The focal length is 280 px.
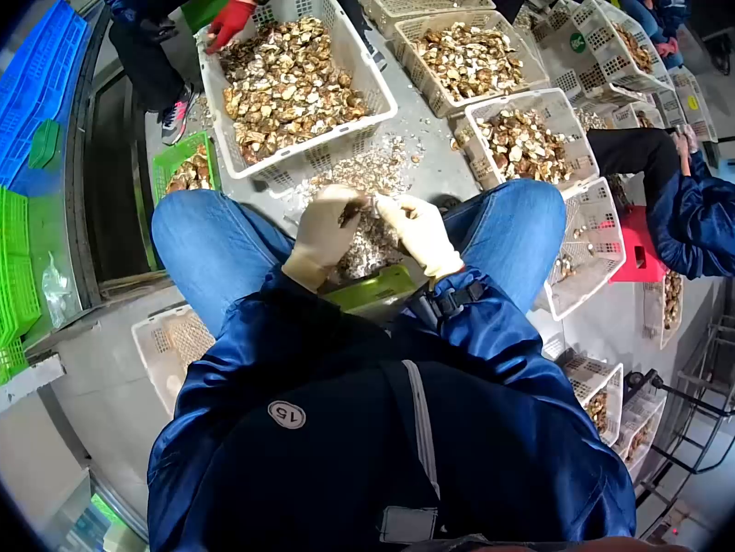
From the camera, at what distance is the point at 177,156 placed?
0.678 metres

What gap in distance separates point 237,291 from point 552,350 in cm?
111.4

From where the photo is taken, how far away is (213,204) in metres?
0.371

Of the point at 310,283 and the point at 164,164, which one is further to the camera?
the point at 164,164

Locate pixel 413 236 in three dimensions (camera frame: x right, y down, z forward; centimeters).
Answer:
(6.2, -5.3, 37.9)

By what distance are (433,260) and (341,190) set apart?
0.151 m

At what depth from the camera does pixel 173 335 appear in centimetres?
78.0

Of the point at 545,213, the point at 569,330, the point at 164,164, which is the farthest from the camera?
the point at 569,330

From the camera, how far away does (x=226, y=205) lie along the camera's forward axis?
15.29 inches

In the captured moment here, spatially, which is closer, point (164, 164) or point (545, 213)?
point (545, 213)

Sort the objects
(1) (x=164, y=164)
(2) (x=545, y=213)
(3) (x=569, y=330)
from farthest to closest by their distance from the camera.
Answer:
(3) (x=569, y=330) → (1) (x=164, y=164) → (2) (x=545, y=213)

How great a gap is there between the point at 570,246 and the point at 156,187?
1.445 meters

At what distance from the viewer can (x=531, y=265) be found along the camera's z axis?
367mm

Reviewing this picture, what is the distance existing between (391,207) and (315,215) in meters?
0.109

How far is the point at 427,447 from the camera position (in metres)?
0.172

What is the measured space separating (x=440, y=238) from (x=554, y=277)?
0.778 metres

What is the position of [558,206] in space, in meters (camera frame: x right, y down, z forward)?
(0.292, -0.104, 0.351)

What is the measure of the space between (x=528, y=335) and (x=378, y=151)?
666 millimetres

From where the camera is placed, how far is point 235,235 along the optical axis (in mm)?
381

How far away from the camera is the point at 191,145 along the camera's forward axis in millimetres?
692

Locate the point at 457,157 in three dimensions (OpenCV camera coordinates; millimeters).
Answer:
(285, -377, 814)

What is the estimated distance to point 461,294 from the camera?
36.3cm
